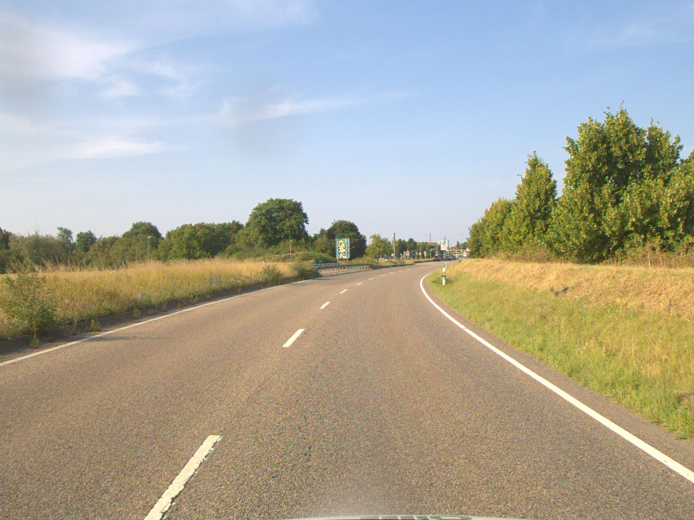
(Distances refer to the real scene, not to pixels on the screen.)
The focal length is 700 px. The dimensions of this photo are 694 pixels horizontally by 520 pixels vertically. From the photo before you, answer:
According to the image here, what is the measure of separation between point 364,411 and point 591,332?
21.3 ft

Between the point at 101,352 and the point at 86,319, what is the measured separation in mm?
3777

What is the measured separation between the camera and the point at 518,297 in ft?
59.5

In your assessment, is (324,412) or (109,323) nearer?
(324,412)

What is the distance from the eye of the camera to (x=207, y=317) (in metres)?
17.3

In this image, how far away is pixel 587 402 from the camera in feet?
24.6

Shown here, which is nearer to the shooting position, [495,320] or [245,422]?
[245,422]

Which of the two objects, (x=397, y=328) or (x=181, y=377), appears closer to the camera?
(x=181, y=377)

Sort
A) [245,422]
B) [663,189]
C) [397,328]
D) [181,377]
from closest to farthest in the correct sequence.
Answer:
[245,422], [181,377], [397,328], [663,189]

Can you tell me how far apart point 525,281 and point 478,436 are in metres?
15.1

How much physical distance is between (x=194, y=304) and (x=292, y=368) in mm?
12761

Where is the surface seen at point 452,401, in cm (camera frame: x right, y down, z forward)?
(113, 146, 751)

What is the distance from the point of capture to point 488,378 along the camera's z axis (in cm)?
901

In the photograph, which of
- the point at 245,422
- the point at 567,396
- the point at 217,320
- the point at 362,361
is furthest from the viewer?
the point at 217,320

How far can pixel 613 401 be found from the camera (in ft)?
24.9

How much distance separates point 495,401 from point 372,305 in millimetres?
14655

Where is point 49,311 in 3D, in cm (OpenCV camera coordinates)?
(-522, 87, 1255)

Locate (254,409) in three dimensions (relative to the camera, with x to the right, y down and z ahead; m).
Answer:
(-0.92, 1.42, 7.07)

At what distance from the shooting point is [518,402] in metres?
7.45

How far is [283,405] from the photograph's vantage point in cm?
718

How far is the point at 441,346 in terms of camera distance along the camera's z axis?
39.7 feet

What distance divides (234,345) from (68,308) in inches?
181

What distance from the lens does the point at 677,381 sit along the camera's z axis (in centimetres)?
786
